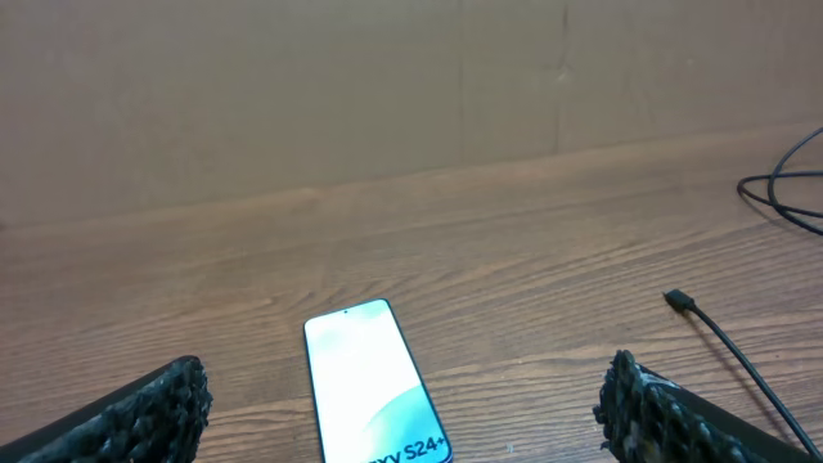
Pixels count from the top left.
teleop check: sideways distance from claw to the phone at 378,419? Left 2.1 centimeters.
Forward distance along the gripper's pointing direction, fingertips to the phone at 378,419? 11.5 centimeters.
